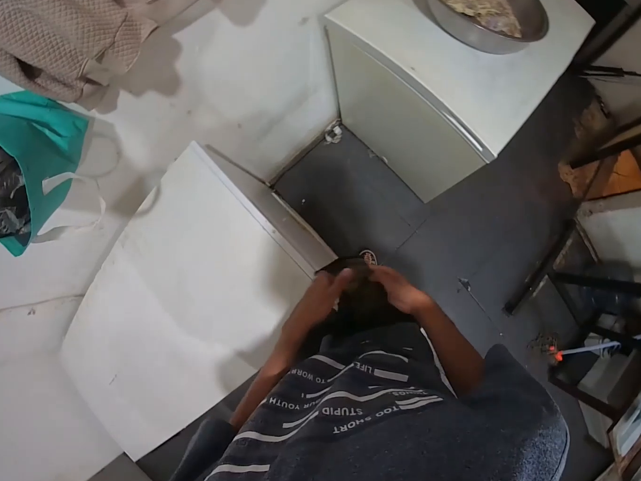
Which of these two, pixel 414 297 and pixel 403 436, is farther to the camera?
pixel 414 297

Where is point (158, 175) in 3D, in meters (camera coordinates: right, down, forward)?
(-0.479, -0.193, 0.748)

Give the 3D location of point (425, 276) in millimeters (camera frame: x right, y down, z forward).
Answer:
(532, 181, 1398)

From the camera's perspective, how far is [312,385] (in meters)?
0.406

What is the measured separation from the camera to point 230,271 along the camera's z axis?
0.673 m

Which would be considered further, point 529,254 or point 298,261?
point 529,254

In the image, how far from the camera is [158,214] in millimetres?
705

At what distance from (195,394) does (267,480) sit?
0.625 m

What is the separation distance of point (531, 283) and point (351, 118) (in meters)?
1.317

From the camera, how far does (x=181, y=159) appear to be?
27.59 inches

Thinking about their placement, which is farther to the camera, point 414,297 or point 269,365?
point 414,297

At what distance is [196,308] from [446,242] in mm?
1203

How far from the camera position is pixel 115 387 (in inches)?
28.52

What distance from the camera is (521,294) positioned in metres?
1.284

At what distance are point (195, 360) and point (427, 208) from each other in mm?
1233

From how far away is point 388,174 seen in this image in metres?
1.424

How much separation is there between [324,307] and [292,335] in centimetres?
7.3

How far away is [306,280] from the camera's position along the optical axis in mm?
644

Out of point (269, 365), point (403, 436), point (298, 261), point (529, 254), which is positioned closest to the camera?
point (403, 436)

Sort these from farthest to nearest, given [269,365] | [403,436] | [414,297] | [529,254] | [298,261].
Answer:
1. [529,254]
2. [298,261]
3. [414,297]
4. [269,365]
5. [403,436]

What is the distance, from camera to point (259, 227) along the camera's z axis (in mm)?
659

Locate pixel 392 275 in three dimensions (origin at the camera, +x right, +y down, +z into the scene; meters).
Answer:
(0.143, 0.069, 0.560)

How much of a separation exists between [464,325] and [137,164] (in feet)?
5.192
